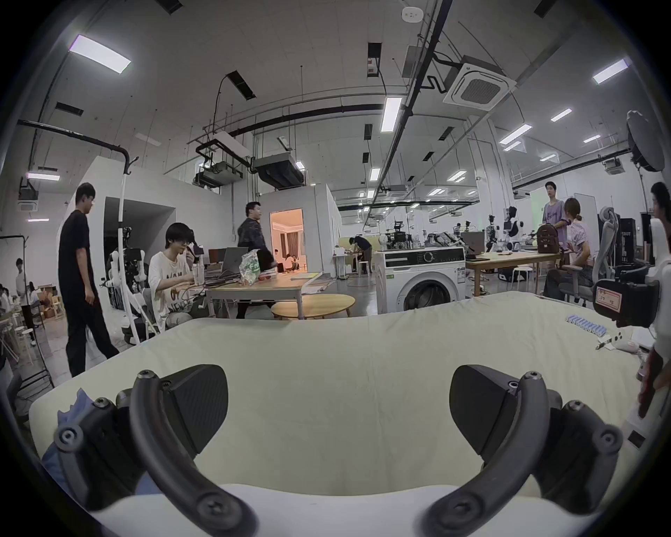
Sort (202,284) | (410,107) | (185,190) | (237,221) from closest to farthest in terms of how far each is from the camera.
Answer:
(202,284)
(410,107)
(185,190)
(237,221)

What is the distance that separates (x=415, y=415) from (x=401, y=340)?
33.9 cm

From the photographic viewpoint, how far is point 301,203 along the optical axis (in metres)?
6.07

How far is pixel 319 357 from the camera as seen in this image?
558 mm

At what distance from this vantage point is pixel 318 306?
166.9 centimetres

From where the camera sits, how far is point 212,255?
171.25 inches

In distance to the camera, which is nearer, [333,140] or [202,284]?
[202,284]

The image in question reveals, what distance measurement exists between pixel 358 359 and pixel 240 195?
6300 mm

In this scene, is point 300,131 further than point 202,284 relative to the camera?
Yes

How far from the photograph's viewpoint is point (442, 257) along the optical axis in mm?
1184

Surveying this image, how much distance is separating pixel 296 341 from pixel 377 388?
1.284ft

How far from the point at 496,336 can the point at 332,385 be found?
0.53 m

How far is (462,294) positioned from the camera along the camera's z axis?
120.0 cm

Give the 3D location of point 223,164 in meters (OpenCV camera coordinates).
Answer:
(-2.957, -2.749, 4.241)

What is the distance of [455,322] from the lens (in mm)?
675

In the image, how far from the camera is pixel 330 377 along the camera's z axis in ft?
1.47

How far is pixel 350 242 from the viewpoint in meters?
7.11

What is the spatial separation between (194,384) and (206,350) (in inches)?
27.74

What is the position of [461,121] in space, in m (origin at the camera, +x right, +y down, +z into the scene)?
(4.384, -5.154, 4.768)

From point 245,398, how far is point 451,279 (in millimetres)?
1307

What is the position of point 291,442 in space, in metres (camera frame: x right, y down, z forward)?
(-0.073, 0.291, 0.246)

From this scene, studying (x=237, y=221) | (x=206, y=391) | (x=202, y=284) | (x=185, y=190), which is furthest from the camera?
(x=237, y=221)

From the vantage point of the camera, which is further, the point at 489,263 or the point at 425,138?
the point at 425,138
